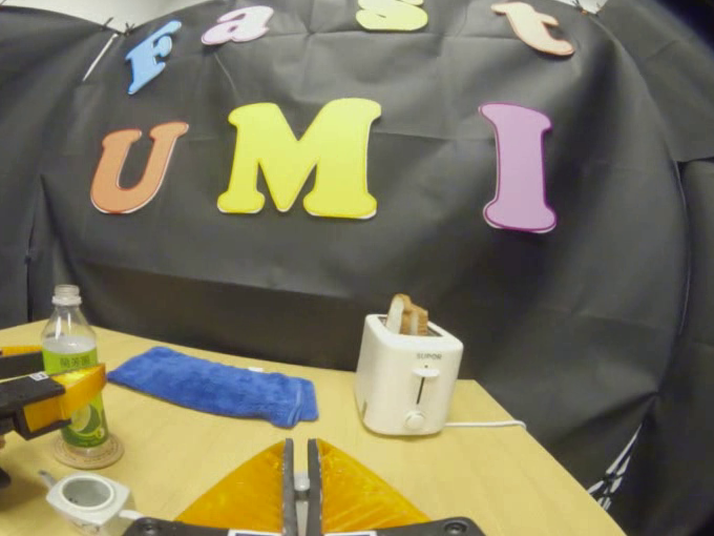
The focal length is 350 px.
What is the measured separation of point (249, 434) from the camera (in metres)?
0.397

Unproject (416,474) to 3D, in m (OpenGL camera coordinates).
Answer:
(0.083, -0.272, -0.341)

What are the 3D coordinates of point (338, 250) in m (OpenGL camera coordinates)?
(-0.035, 0.040, -0.685)

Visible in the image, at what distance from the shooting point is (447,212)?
25.35 inches

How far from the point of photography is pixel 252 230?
0.716 m

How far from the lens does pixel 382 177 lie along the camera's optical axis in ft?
2.201

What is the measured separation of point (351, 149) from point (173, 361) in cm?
61.0

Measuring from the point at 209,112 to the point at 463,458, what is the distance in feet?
3.163

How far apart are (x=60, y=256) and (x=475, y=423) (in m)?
1.222

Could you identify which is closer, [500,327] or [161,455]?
[161,455]

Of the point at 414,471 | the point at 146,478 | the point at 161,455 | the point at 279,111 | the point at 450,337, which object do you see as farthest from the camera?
the point at 279,111

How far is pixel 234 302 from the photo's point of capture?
0.727 meters

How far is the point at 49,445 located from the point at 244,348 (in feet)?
1.747

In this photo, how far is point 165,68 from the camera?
771 mm

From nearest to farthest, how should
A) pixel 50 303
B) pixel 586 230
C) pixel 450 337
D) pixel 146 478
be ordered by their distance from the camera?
pixel 146 478 → pixel 450 337 → pixel 586 230 → pixel 50 303

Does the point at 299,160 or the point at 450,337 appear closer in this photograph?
the point at 450,337

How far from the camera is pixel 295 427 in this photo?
44.2 centimetres

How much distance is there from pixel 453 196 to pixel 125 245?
2.602ft

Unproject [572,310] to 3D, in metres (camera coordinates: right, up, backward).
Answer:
(0.450, -0.077, -0.608)

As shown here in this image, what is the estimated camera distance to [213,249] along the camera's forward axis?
0.726 metres

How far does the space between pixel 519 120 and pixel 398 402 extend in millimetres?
656

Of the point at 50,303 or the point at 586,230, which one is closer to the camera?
the point at 586,230

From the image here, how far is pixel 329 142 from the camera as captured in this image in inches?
27.18
